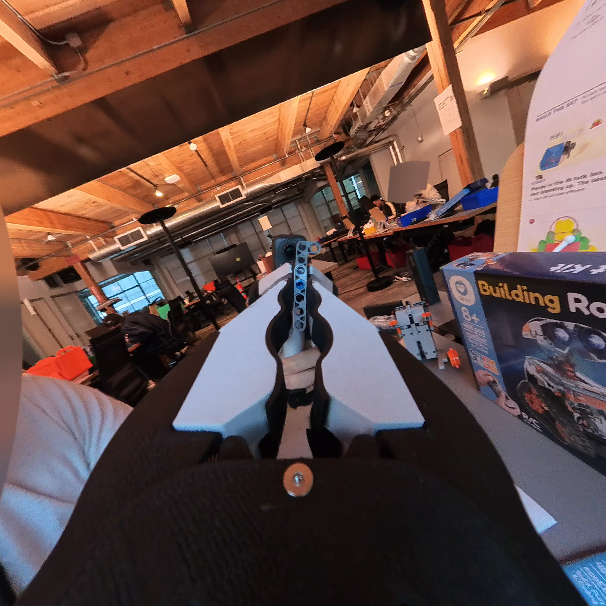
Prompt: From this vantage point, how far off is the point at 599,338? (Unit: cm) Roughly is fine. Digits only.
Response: 20

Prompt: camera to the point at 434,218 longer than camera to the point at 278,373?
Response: yes

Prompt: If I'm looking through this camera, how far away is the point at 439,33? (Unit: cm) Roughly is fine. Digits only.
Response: 269

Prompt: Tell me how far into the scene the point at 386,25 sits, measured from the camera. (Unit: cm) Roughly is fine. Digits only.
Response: 260

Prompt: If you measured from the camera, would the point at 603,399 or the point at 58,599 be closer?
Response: point at 58,599

